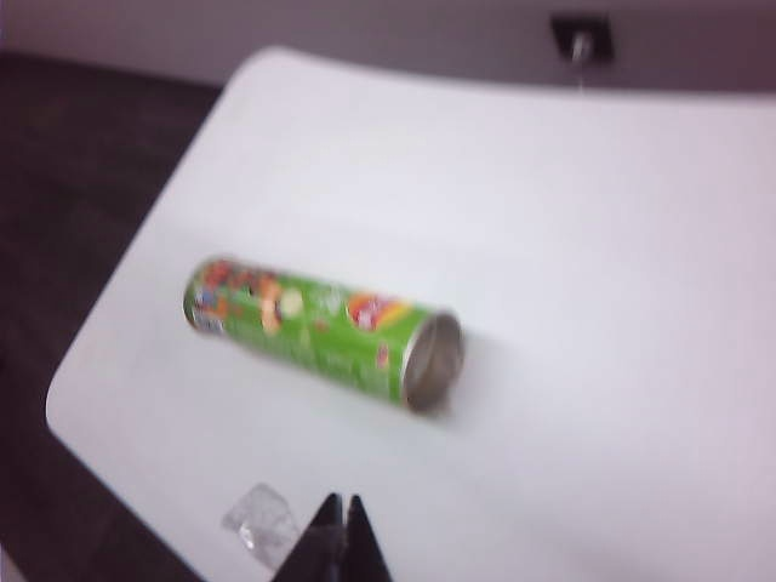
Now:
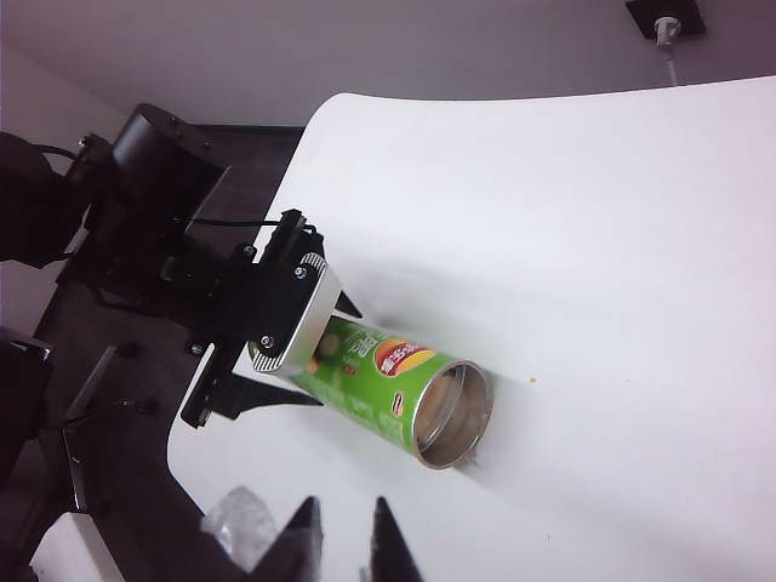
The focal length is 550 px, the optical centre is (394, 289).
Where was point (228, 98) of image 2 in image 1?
[119, 36]
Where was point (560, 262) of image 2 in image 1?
[499, 244]
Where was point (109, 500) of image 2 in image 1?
out of view
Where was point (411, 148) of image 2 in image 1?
[353, 117]
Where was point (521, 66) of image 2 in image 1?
[443, 60]
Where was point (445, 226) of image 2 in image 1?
[386, 198]
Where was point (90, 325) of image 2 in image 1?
out of view
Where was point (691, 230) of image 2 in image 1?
[619, 228]
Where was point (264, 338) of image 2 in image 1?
moved
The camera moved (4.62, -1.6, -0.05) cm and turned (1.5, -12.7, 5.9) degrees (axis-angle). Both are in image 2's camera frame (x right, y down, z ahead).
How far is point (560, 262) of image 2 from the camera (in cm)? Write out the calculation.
Same point in image 1: (499, 244)
Lens distortion: small
Corrected for the turn = (499, 244) rotated by (-1.5, 12.7, -5.9) degrees = (628, 238)
Disparity in x = 628 - 560 = 68 px
Pixels from centre = 628 - 394 = 234 px
Depth = (focal length * move right - pixels from centre * move ahead) / disparity = (550 * 4.62 - 234 * (-0.05)) / 68 = (2541 - (-11.7)) / 68 = 2552.7 / 68 = 37.5 cm
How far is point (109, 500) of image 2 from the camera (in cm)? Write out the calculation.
Same point in image 1: out of view, so can't triangulate
Depth ~ 222.0 cm
